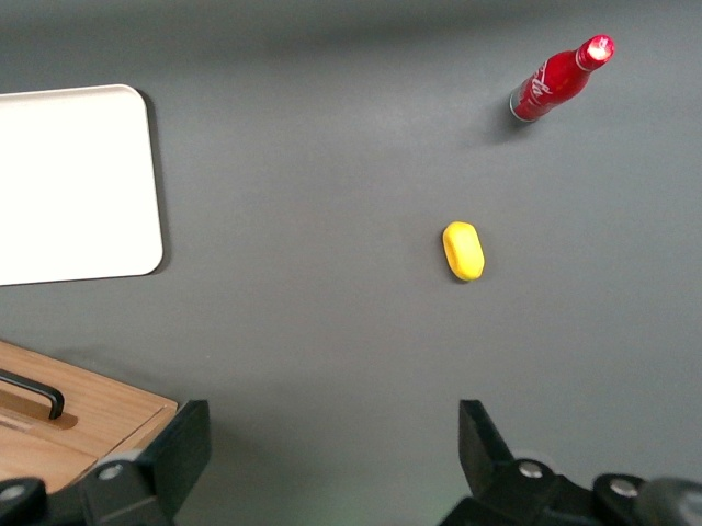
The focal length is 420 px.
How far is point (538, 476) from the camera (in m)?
0.092
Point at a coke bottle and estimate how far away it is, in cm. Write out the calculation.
Pixel: (562, 77)
Opposite edges: (547, 59), (577, 93)
Size in pixels = √((577 − 547)² + (93 − 59)²) = 45 px
Physical size ≈ 5.0 cm
Distance from the camera = focal length × physical size / size in pixels = 420 × 5.0 / 45 = 46.7 cm
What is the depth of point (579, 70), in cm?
43.0
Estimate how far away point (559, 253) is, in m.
0.601
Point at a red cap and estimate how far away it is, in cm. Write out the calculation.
Pixel: (596, 52)
Opposite edges: (588, 41), (603, 64)
Size in pixels = √((603 − 588)² + (64 − 41)²) = 27 px
Physical size ≈ 2.7 cm
Distance from the camera = focal length × physical size / size in pixels = 420 × 2.7 / 27 = 42.0 cm
